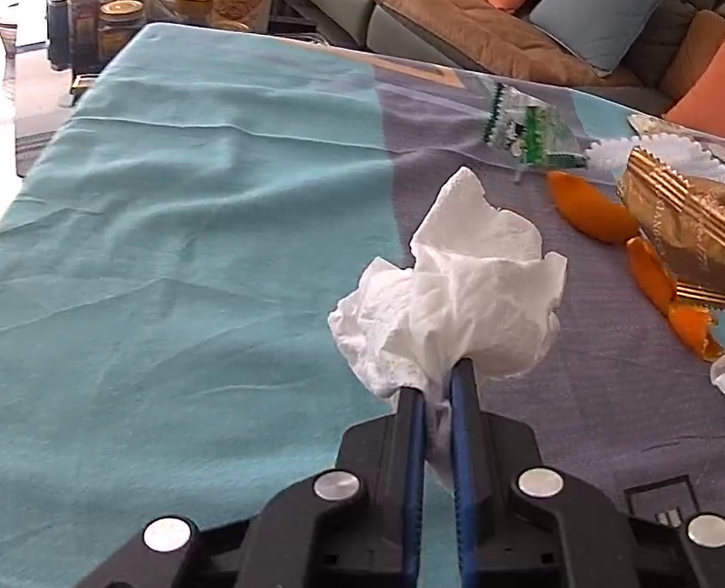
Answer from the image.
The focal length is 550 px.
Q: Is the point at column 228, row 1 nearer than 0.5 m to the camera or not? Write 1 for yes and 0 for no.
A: 0
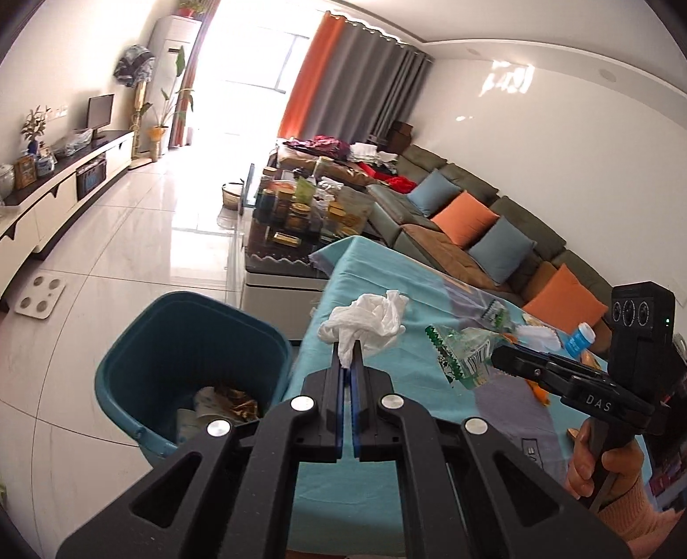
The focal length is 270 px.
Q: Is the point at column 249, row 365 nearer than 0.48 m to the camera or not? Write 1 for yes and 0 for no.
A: 1
